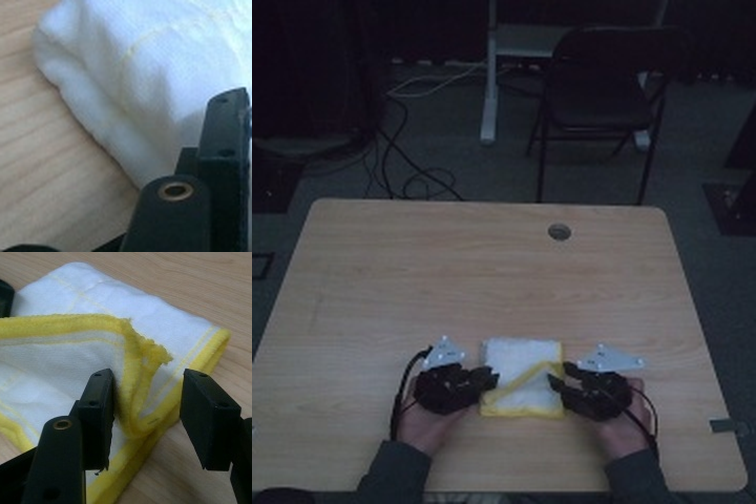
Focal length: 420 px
1. Tell me how far into the scene the white cloth at (x=218, y=45) sits, measured from the camera. Roughly is fine. Tell me briefly.
About 13 cm.
2. Estimate depth: pixel (x=86, y=45). Roughly is fine. Tell me briefly.
It's 13 cm away.
3. Say the depth of pixel (x=67, y=29). Roughly is fine. Tell me briefly.
I'd say 13 cm.
4. Relative to the camera, is pixel (x=193, y=251) nearer than pixel (x=136, y=90)?
yes
5. Find out if pixel (x=183, y=214) is farther than 3.9 cm from the camera
yes
6. What's the camera depth reading for pixel (x=229, y=4)? Roughly is fine. Tell me briefly.
Roughly 14 cm.
7. How far away from the viewer does pixel (x=218, y=58) sit? Roughly is fine. Tell me briefly.
About 12 cm from the camera.
